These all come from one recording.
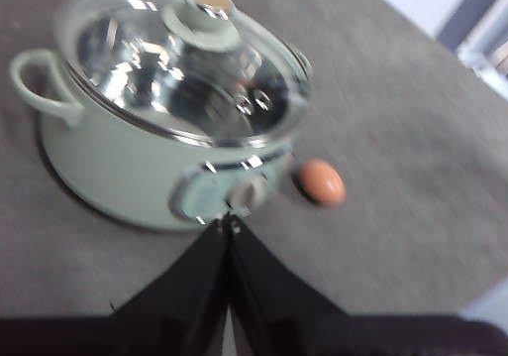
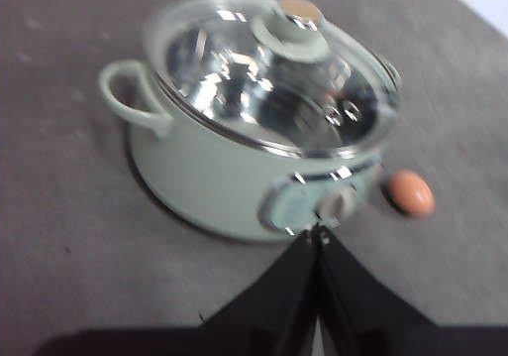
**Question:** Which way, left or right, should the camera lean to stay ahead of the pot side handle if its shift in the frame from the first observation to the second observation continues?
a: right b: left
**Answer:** a

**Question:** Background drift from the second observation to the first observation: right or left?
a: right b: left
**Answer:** b

